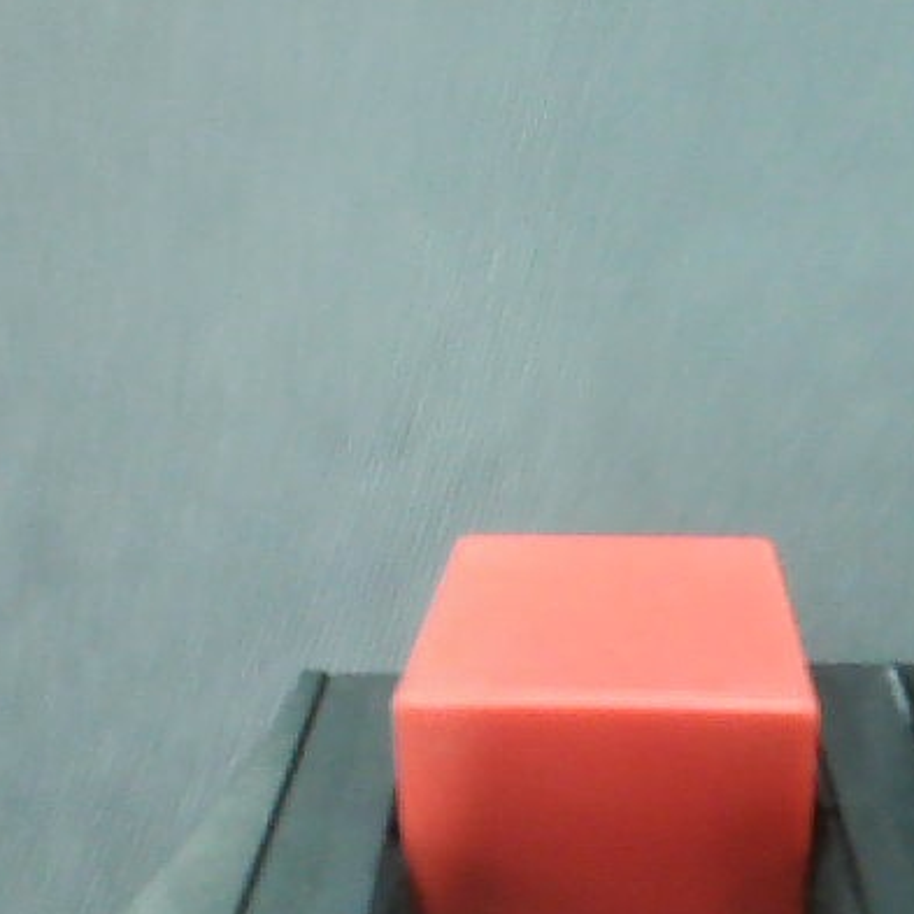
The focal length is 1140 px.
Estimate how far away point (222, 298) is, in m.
0.309
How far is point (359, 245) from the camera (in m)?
0.318
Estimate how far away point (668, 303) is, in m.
0.307
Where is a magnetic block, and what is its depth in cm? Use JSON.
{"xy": [608, 703], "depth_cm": 8.8}
